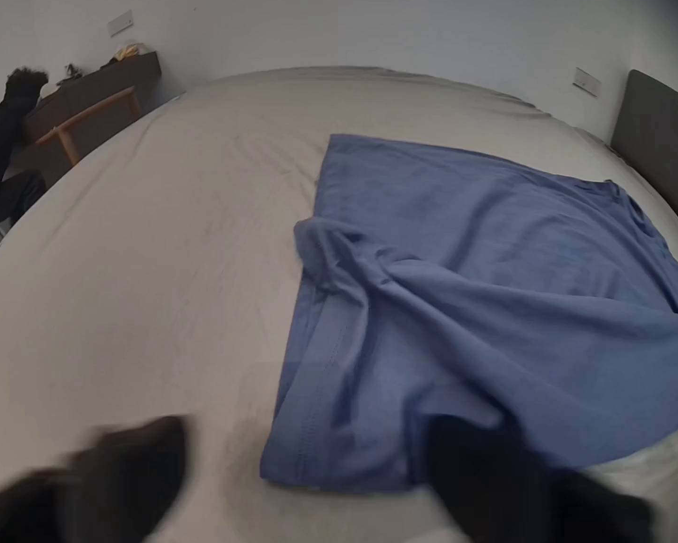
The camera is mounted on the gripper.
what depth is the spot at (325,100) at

About 489 millimetres from the camera.

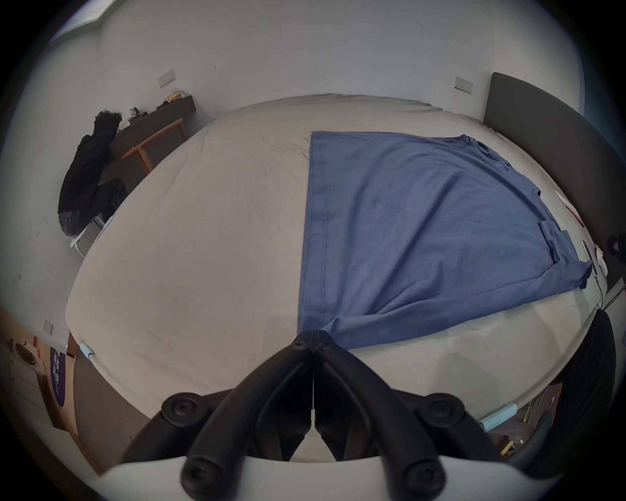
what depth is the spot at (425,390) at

About 110 millimetres from the camera.

